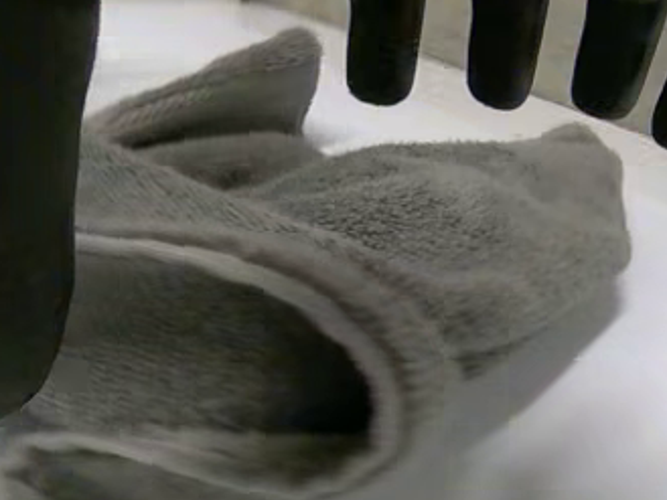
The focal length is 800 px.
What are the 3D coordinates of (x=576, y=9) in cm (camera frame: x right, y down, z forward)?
(21.2, -20.8, 70.2)

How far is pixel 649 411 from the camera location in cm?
31.0

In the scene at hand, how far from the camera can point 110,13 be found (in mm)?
806

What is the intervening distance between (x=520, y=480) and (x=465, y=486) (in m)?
0.021

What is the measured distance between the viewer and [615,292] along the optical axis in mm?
397

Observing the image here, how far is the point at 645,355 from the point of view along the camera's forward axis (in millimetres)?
346

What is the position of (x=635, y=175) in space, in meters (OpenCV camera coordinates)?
(0.218, -0.054, 0.573)

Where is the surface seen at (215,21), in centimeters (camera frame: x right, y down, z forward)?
(-11.8, -23.0, 83.7)

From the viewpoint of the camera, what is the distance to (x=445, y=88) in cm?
72.9

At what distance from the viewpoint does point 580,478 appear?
0.271m

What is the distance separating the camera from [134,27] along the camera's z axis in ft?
2.536

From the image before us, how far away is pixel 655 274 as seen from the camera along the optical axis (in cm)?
42.1

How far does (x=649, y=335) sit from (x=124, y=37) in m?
0.544

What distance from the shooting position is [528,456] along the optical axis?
0.277 meters
